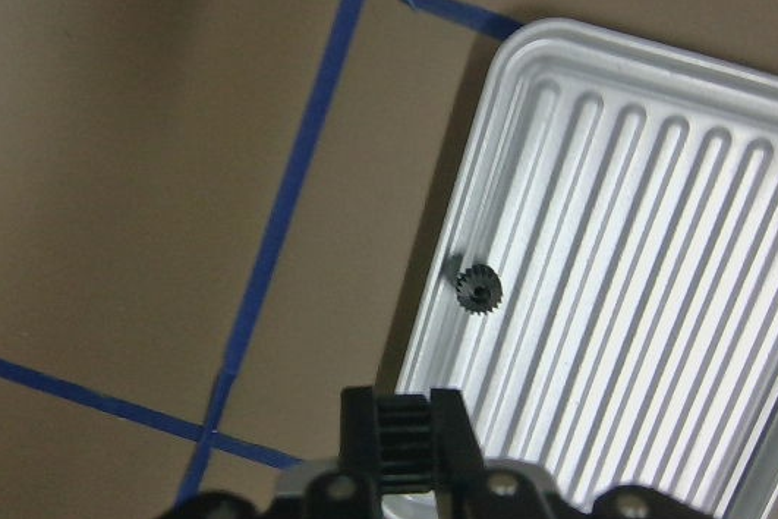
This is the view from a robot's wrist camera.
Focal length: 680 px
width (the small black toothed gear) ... 20 mm.
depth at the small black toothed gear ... 315 mm.
